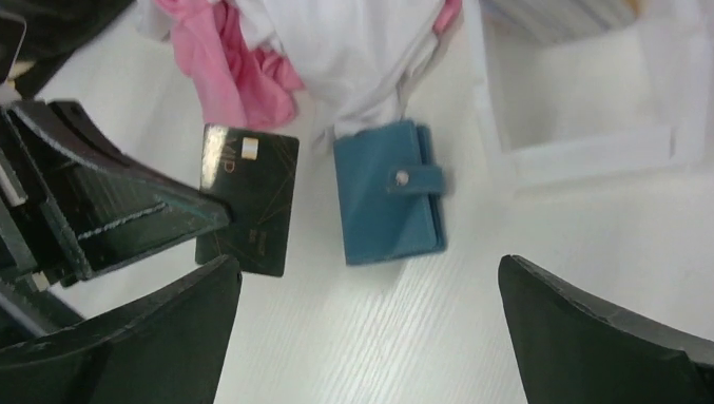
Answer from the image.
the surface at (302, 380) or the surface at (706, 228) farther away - The surface at (302, 380).
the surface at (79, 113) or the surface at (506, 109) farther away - The surface at (506, 109).
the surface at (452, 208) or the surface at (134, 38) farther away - The surface at (134, 38).
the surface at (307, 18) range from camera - 36.0 centimetres.
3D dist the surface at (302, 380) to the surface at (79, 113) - 24.6 centimetres.
